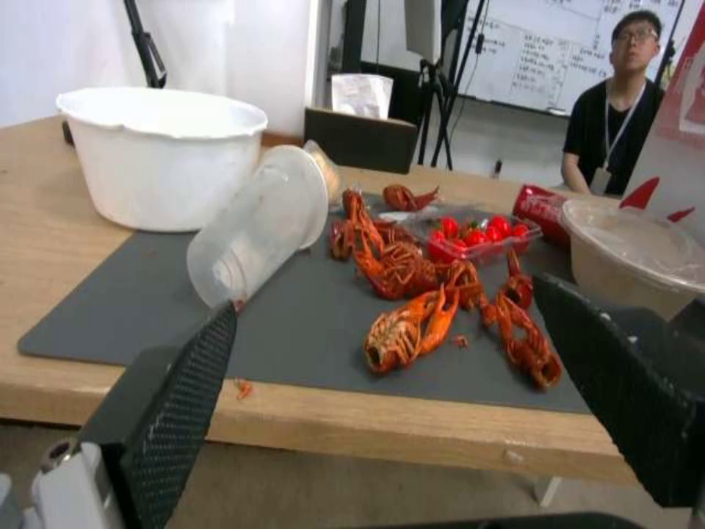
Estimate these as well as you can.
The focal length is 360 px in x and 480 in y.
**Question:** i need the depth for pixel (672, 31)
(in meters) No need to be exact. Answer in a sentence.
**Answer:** The distance from the camera to pixel (672, 31) is 2.45 m.

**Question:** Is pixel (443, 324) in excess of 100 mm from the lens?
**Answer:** yes

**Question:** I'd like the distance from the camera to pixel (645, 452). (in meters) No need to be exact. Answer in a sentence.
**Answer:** The camera sees pixel (645, 452) at a depth of 0.08 m.

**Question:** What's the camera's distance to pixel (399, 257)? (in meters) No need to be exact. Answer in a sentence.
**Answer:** The estimated depth of pixel (399, 257) from the camera is 0.39 m.

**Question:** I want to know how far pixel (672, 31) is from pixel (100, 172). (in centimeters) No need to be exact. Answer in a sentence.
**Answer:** Measured in 3D, the distance from pixel (672, 31) to pixel (100, 172) is 342 cm.

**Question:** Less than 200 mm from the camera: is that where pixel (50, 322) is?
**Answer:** no

